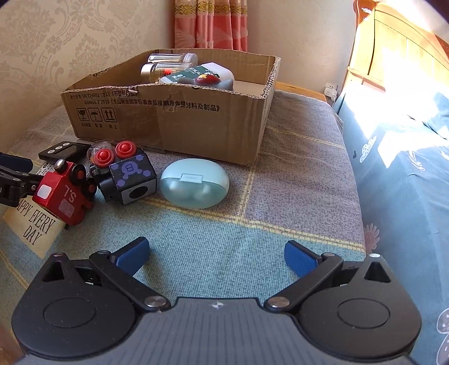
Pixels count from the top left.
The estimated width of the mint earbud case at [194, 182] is 5.8 cm.
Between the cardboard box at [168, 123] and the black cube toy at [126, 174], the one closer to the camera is the black cube toy.
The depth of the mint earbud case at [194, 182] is 16.5 cm.
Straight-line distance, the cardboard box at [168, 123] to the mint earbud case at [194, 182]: 7.0 cm.
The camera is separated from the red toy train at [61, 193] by 13.0 cm.
